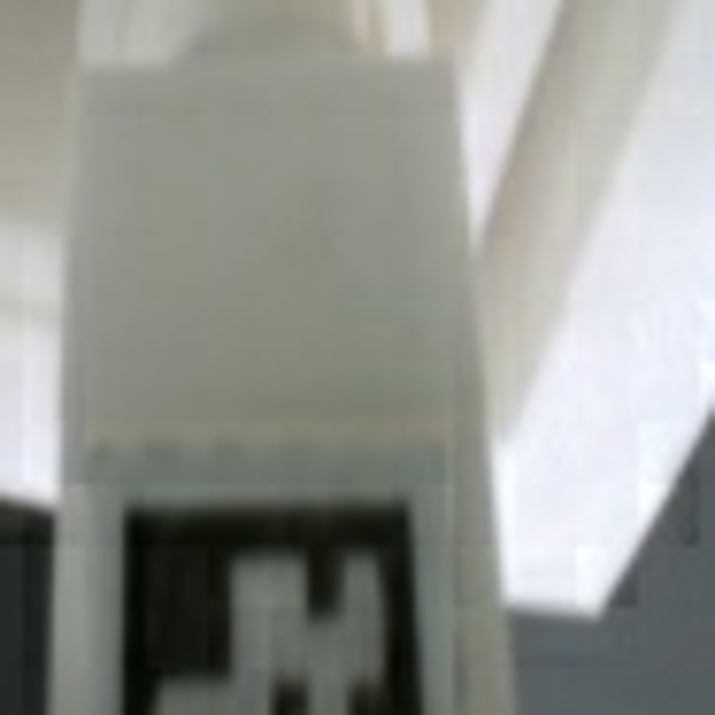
Point (495, 188) — depth? Round it.
0.13 meters
How far does the camera sit from point (549, 419)? Round it.
0.14 meters
Of point (534, 495) and point (495, 42), which one is farther from the camera?
Point (534, 495)
Camera-to-point (618, 411) range? Round it.
0.14 meters
depth of point (595, 165)
Round it.
0.12 meters
Please verify whether the lens is less than 0.05 meters from point (572, 203). Answer yes or no.
No
